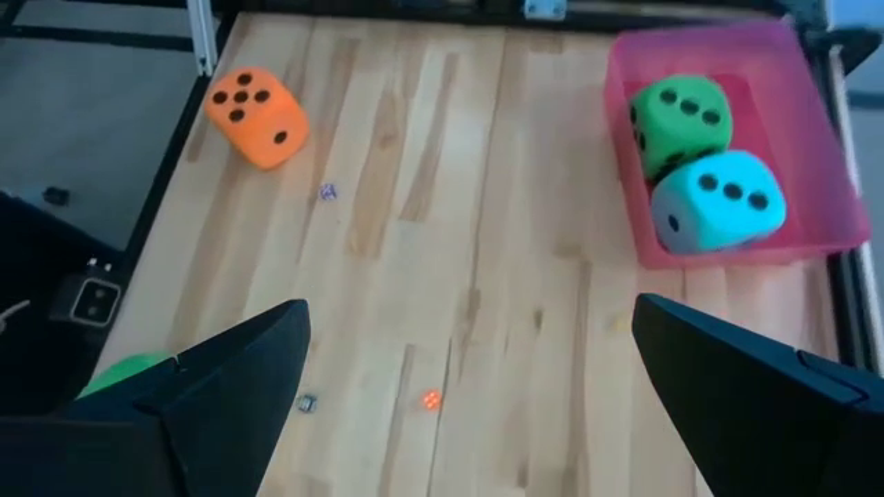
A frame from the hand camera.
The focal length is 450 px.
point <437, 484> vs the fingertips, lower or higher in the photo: lower
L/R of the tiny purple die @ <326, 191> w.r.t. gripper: left
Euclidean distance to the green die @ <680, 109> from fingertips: 0.413 meters
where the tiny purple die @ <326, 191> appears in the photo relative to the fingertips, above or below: above
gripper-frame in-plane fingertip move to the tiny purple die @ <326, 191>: left 0.139 meters / down 0.067 meters
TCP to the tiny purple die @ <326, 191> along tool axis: 0.406 meters
